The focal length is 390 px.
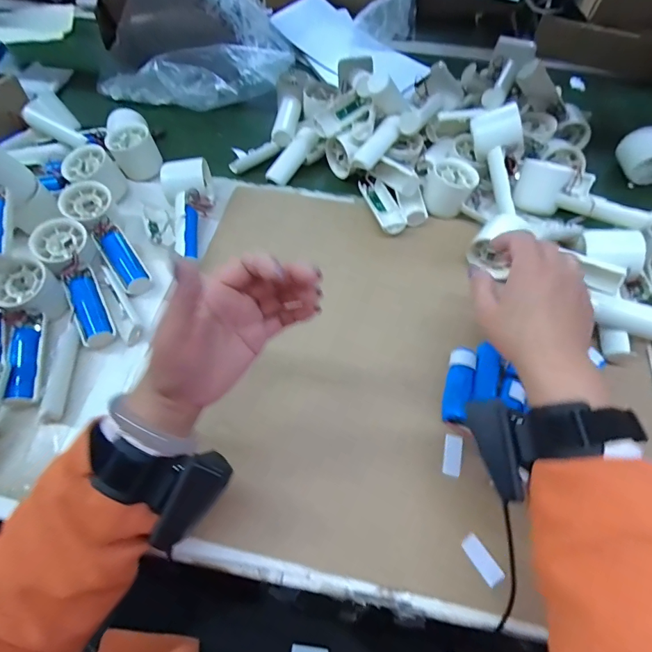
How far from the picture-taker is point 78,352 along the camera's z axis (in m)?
0.407

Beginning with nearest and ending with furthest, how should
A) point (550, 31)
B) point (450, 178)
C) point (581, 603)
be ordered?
point (581, 603) < point (450, 178) < point (550, 31)

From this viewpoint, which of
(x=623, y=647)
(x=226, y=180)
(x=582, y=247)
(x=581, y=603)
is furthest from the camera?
(x=226, y=180)

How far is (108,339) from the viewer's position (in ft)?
1.362

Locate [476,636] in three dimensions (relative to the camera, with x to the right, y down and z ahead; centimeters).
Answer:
(16.6, 34.3, 45.0)

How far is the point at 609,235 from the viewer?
433 mm

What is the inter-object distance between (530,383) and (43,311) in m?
0.462

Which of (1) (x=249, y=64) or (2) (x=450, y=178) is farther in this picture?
(1) (x=249, y=64)

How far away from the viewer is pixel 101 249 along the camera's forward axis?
451mm

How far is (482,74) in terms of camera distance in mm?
599

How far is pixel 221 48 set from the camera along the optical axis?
584 mm

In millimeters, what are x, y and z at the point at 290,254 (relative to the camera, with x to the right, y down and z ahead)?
(-47, -95, 514)

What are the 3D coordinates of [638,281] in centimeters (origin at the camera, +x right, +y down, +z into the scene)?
(35.1, -5.1, 44.6)

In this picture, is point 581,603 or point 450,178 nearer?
point 581,603

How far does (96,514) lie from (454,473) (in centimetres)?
28.7

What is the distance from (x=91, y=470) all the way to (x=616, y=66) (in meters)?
1.002

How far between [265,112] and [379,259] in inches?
15.12

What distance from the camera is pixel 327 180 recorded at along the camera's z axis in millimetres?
559

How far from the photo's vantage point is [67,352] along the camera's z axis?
403mm

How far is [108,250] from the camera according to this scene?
46.0 cm

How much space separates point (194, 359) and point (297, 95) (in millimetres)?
508

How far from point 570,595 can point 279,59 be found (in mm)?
789

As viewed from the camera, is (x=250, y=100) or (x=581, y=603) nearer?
(x=581, y=603)
